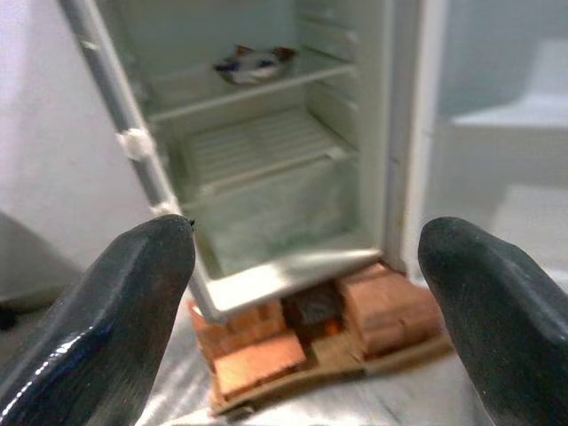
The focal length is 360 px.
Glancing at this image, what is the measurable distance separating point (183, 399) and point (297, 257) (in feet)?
1.483

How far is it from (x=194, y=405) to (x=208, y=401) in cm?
3.3

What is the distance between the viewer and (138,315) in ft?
0.221

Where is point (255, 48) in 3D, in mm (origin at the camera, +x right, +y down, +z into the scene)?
(-70, -383, 827)

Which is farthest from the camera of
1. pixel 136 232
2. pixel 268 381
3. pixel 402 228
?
pixel 268 381

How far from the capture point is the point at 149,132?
1.914 ft

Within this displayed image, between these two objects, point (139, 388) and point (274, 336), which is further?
point (274, 336)

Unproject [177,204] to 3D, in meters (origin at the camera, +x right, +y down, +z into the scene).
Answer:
(-0.197, -0.018, 0.660)

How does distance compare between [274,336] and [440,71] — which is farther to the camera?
[274,336]

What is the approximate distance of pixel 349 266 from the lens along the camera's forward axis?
852 mm

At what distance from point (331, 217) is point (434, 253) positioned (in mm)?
785

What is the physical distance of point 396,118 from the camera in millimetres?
618

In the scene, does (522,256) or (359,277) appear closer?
(522,256)

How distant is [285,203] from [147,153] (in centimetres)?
34.4

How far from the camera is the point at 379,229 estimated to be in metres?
0.813

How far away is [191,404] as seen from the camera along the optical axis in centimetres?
87.5

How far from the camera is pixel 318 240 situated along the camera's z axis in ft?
2.948

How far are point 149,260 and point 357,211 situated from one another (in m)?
0.836

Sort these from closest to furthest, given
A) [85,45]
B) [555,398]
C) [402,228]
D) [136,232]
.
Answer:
[555,398]
[136,232]
[85,45]
[402,228]

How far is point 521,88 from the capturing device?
0.501 metres

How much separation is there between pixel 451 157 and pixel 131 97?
0.479m

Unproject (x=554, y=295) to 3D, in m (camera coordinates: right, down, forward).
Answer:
(0.047, 0.014, 0.062)

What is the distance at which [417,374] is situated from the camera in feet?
2.858
